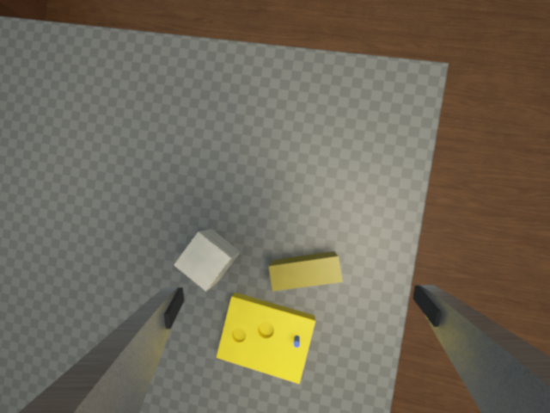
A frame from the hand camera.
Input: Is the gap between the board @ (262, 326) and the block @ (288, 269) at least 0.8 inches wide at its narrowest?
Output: Yes.
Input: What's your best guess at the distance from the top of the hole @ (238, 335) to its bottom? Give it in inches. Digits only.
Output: 0.3
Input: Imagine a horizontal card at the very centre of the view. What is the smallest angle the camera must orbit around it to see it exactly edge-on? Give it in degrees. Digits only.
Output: 84
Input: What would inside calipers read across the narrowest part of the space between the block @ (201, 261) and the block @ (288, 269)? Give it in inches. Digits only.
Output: 1.7
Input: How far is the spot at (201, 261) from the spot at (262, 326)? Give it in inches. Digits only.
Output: 4.6
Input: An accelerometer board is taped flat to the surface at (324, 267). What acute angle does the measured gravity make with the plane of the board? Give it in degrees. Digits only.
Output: 90
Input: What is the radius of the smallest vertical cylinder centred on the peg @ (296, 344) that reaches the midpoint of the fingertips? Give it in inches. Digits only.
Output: 4.7
